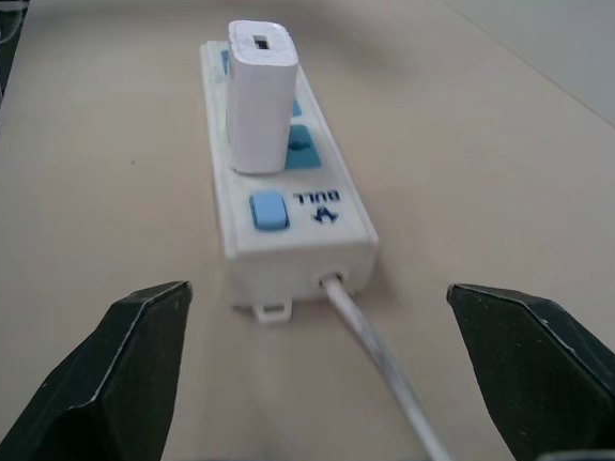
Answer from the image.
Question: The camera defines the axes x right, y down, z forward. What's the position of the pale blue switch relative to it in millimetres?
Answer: [-8, -18, 166]

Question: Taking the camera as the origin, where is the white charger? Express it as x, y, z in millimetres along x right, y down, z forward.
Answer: [-9, -74, 158]

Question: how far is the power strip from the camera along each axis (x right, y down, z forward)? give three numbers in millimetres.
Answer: [4, -10, 164]

